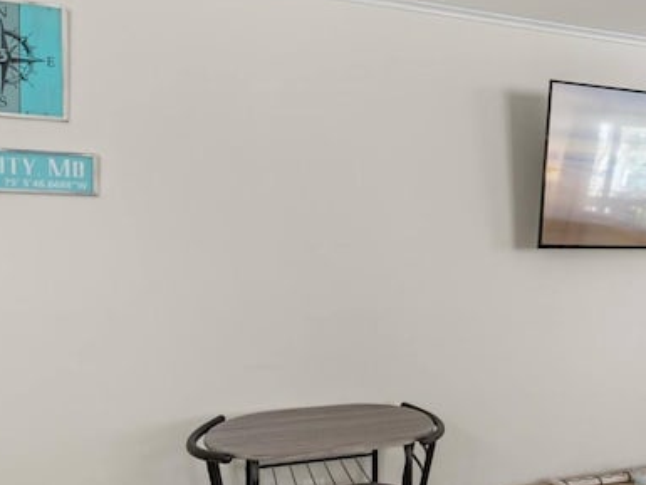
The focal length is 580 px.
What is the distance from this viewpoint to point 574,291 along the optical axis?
8.58 feet

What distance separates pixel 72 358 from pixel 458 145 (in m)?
1.74

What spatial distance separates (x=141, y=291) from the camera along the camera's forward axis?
228 centimetres

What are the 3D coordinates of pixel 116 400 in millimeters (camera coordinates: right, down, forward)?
(-749, 587, 2250)

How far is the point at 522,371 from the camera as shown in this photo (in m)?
2.55

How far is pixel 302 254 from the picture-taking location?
239cm

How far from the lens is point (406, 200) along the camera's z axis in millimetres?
2467

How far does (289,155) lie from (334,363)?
0.87 metres

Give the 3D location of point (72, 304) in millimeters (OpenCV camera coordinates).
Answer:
(-887, 228, 2233)

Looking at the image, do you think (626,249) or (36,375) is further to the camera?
(626,249)

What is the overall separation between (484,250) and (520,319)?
0.37m

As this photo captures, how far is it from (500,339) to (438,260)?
472 mm

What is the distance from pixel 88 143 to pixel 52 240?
1.22 feet

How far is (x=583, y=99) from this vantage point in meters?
2.42

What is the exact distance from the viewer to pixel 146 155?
229 cm

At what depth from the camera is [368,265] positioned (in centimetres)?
243

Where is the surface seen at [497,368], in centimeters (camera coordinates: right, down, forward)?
(79, 57, 253)

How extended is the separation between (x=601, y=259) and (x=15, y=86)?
2517 mm

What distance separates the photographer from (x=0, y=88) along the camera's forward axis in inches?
86.3
